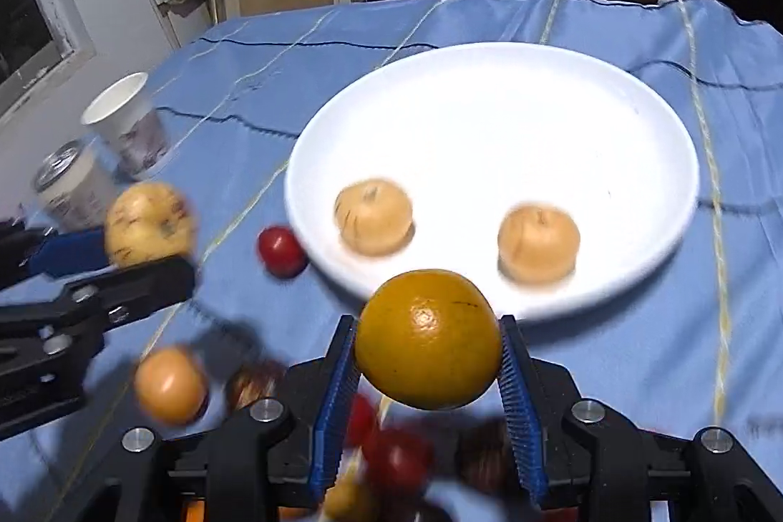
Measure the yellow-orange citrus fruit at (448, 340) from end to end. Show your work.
Actual size ≈ 3.7 cm
Edge pixels: (355, 340), (501, 340)
Size in pixels = 501 - 355 = 146 px
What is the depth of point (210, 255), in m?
0.277
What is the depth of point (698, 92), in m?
0.327
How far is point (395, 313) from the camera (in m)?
0.104
